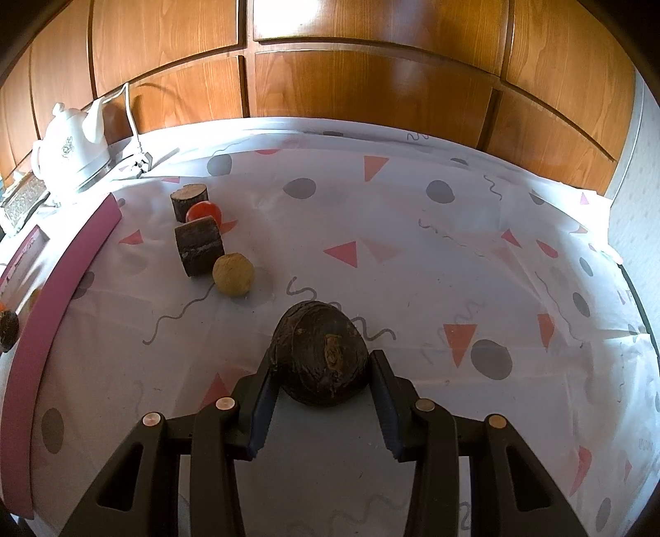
Q1. I want to know how far the spot at (150, 229) is from the camera. Roughly is fine.
A1. 0.18 m

Q2. Please tell me the depth of the spot at (127, 281) as seen from the camera. Roughly is fine.
A2. 0.14 m

Q3. Does the spot at (302, 296) lie beyond 0.3 m of the camera? True or false?
A3. False

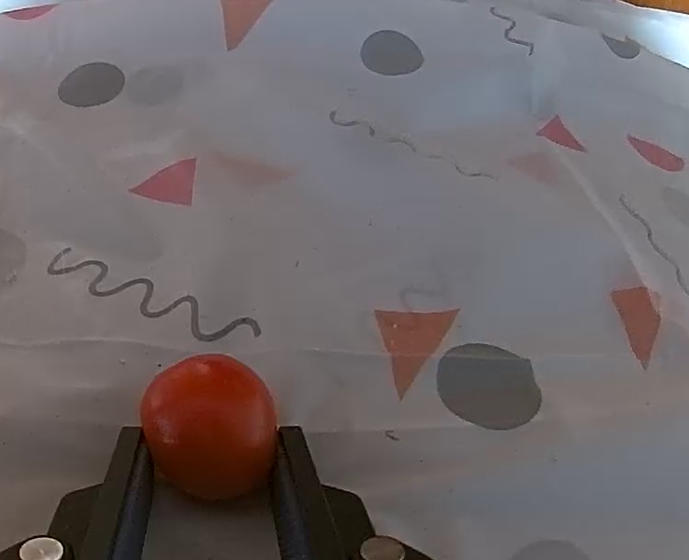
Q4. I want to know how far the spot at (516, 496) is from the camera. Roughly is fine.
A4. 0.12 m

Q5. Please tell me the depth of the spot at (38, 409) as seen from the camera. Roughly is fine.
A5. 0.12 m

Q6. Does the spot at (282, 230) lie beyond 0.1 m of the camera? True or false?
A6. True

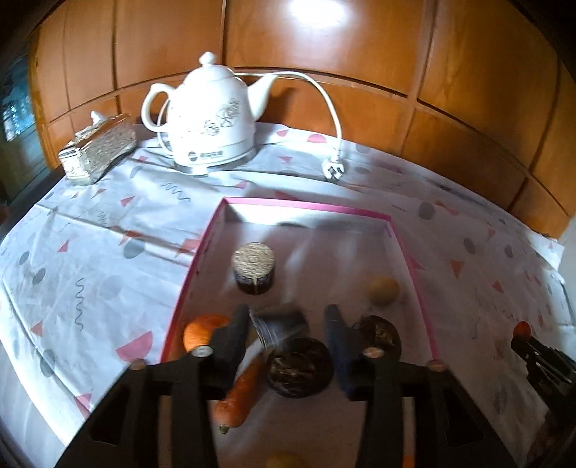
Q7. I want to know how far the spot at (278, 175) is from the camera. Roughly is fine.
A7. 0.29 m

Q8. Please tell me the depth of the spot at (118, 160) as seen from the camera. Roughly is fine.
A8. 0.36 m

Q9. Does the spot at (148, 198) lie beyond 0.1 m of the camera? True or false?
A9. True

